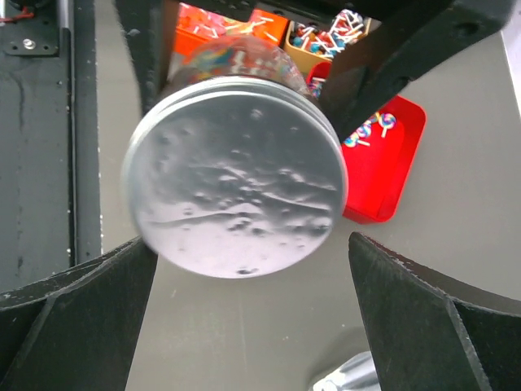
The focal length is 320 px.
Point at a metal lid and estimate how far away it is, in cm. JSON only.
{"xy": [236, 178], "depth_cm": 11.6}
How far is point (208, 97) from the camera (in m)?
0.098
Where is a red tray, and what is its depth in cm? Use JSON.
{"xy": [378, 167], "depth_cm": 49.9}
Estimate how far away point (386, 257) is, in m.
0.113
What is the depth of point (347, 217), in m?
0.478
